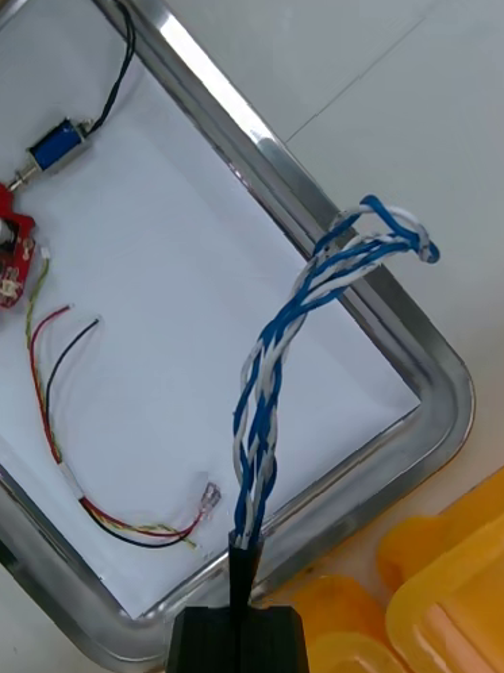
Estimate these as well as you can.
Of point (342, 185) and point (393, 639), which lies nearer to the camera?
point (393, 639)

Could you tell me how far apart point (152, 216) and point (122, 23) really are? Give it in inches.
3.9

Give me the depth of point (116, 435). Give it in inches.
11.9

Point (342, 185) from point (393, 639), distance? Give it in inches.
8.9

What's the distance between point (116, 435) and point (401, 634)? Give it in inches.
7.1

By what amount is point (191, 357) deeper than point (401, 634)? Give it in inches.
2.3

